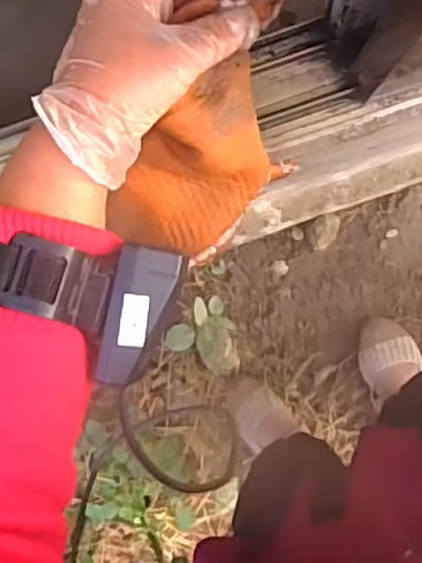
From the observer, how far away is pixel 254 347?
1.237 metres

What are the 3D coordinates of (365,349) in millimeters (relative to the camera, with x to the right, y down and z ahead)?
(258, 106, 1195)

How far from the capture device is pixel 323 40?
44.9 cm

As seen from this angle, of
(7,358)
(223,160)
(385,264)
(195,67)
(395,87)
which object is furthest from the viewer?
(385,264)

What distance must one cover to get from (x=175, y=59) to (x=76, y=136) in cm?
6.3

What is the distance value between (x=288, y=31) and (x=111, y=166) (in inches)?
7.59

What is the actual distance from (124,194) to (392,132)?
27.2 centimetres

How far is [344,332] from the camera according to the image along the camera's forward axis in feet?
4.024

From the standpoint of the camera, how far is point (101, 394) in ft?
3.715

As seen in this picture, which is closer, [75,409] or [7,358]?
[7,358]

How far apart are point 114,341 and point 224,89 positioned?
0.157 m

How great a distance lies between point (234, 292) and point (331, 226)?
0.668 feet

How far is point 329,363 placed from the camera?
1.234 m

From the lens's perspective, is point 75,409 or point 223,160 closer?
point 75,409

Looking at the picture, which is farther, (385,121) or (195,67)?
(385,121)

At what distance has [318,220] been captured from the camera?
45.47 inches

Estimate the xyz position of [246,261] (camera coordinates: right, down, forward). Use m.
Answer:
(0.063, -0.041, 1.228)

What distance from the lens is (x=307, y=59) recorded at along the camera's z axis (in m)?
0.456

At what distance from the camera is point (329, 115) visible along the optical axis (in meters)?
0.457

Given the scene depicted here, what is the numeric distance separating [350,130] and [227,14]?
0.149 meters

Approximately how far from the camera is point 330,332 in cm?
123.0

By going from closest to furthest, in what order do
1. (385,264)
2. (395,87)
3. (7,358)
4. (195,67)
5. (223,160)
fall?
(7,358) → (195,67) → (223,160) → (395,87) → (385,264)

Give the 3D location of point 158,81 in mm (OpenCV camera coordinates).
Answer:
(-26, -100, 333)
